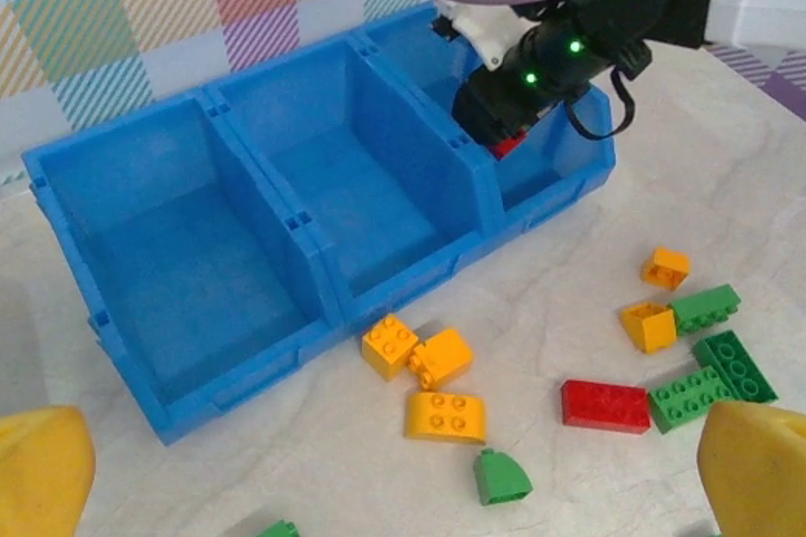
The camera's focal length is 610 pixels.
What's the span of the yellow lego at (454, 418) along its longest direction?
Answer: ~5.9cm
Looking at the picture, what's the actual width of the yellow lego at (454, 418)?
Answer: ~3.4cm
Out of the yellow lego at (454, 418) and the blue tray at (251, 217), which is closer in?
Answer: the yellow lego
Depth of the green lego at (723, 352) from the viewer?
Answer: ~51.1cm
